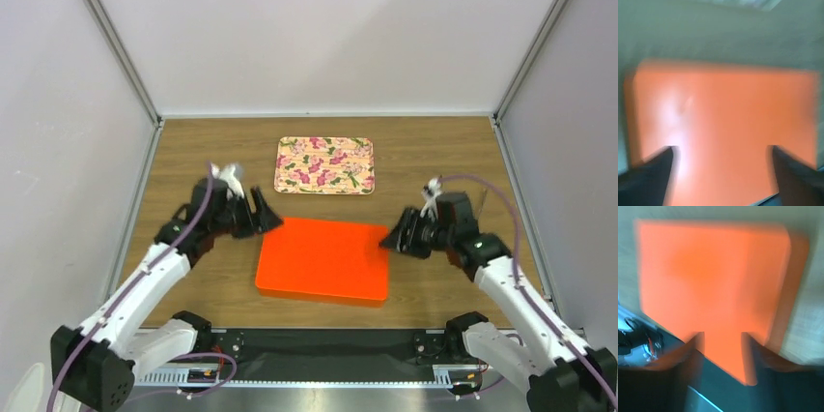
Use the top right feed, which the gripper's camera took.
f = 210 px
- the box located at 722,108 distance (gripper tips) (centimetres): 12.6
